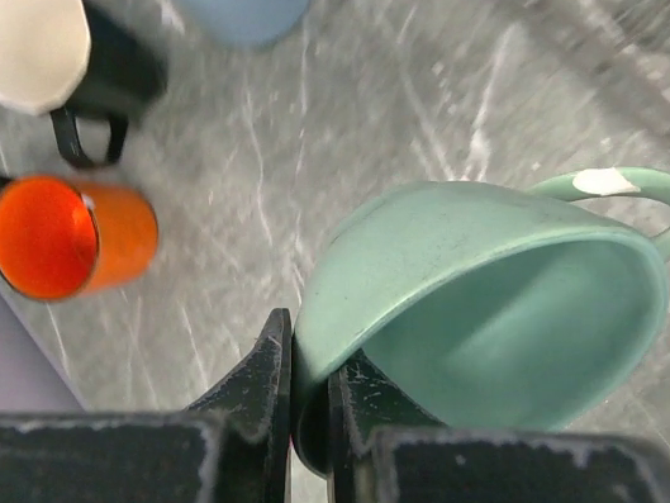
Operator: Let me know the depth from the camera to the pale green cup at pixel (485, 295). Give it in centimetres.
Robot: 15.8
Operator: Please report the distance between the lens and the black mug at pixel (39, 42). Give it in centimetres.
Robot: 32.8
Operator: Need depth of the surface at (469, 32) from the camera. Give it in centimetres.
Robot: 35.3
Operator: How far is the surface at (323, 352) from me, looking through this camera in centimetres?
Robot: 10.4
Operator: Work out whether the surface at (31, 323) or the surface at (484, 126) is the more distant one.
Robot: surface at (31, 323)
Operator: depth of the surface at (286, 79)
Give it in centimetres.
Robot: 37.9
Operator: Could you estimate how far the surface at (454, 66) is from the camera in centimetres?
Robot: 35.7
